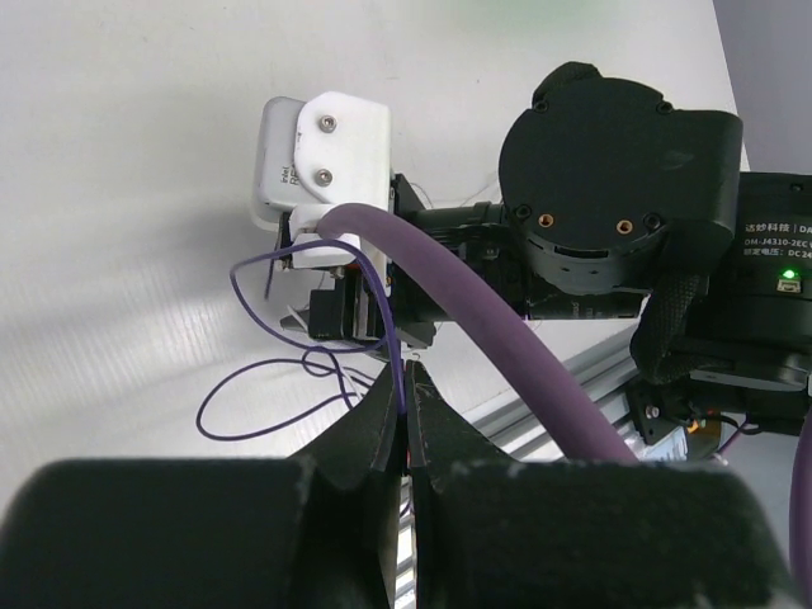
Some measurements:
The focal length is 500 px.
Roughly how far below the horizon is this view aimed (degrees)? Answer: 61
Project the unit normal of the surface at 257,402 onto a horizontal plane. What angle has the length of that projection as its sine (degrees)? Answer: 0
